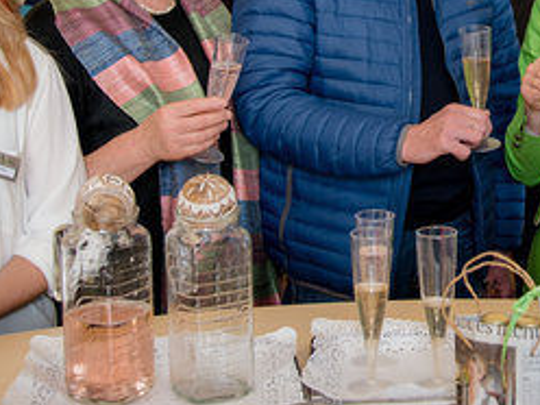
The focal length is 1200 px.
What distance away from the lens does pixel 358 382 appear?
1803mm

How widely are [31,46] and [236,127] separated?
1.67 ft

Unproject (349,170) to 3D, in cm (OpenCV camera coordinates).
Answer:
(16, -6, 234)

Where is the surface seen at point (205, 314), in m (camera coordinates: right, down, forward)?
(-0.09, 0.16, 1.73)

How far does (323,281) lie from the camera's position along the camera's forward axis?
2.52 meters

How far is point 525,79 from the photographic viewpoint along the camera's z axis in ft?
7.13

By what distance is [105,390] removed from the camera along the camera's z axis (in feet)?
5.71

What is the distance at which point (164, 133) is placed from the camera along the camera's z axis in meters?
2.20

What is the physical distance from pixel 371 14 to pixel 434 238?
0.93 m

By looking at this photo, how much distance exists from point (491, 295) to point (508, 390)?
1006 millimetres

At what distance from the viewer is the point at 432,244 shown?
1.63m

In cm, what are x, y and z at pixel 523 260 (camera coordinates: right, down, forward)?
(62, 14, 294)

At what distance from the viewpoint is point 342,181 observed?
245 centimetres

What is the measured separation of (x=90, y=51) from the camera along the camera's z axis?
7.90ft

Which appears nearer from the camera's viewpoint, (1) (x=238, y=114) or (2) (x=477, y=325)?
(2) (x=477, y=325)

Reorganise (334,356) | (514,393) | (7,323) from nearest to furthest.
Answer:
(514,393) < (334,356) < (7,323)

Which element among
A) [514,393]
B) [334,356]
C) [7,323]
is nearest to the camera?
[514,393]

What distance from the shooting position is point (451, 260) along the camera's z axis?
1.63 meters

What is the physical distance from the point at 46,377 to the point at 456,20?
1.19m

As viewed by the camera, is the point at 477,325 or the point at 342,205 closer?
the point at 477,325

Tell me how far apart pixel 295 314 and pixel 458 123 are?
0.45m

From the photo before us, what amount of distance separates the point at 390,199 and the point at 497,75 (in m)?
0.45
